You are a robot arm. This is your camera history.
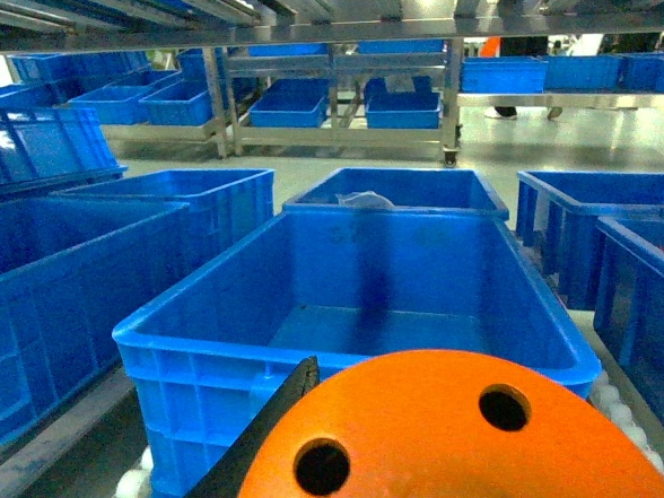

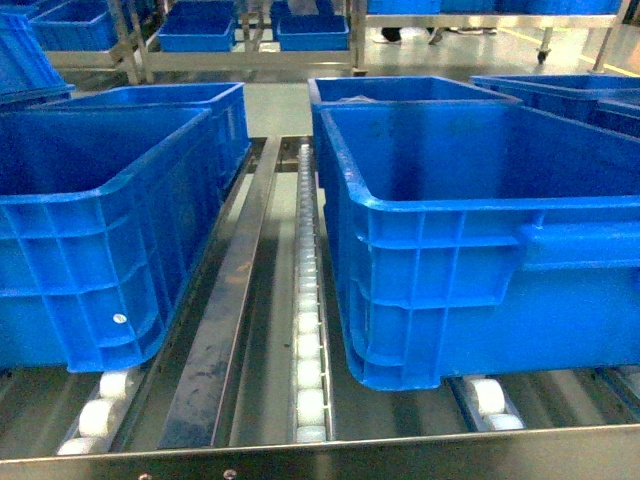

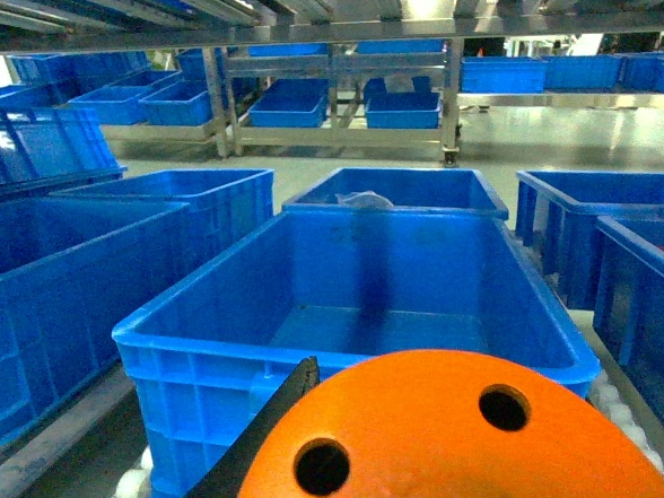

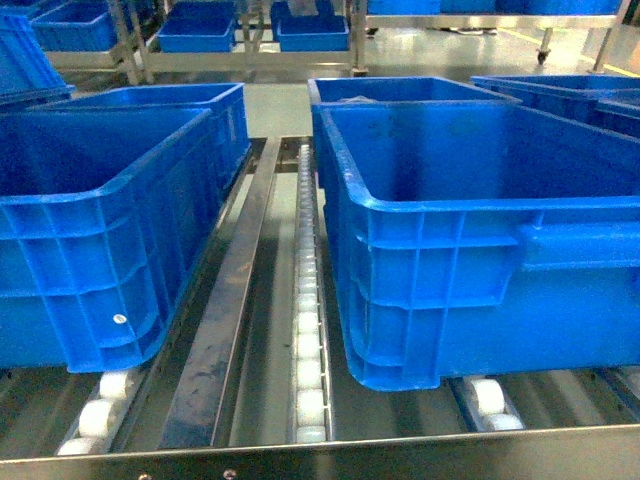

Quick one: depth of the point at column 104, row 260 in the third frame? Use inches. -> around 22.4 inches
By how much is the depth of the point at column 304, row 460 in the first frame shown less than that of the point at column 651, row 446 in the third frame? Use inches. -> 15.9 inches
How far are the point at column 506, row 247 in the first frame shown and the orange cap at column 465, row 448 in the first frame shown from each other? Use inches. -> around 19.6 inches
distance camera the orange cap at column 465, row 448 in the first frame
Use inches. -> around 2.5 inches
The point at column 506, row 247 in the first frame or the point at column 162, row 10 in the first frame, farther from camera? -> the point at column 162, row 10 in the first frame
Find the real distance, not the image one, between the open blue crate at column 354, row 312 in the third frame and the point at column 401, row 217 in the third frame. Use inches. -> around 6.6 inches
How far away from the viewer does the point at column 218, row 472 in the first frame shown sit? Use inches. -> around 2.9 inches
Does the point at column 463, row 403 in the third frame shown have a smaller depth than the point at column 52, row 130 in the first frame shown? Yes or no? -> yes
